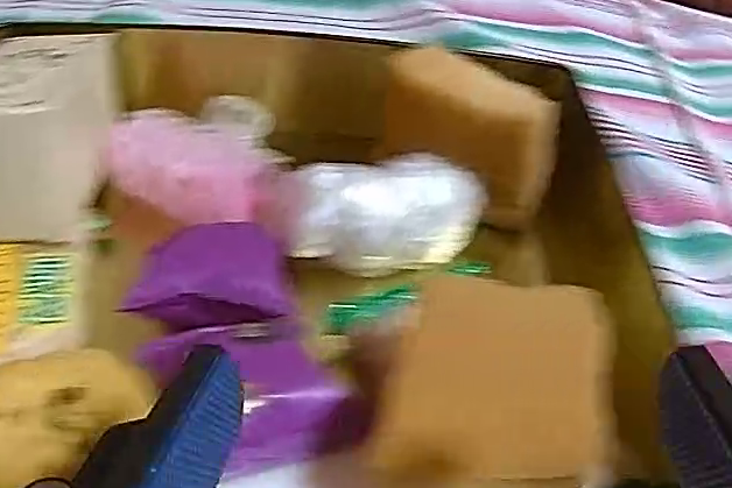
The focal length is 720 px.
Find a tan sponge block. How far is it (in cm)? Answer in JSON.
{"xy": [460, 110], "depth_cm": 26.8}
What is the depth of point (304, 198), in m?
0.25
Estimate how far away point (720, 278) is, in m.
0.29
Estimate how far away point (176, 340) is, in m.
0.20
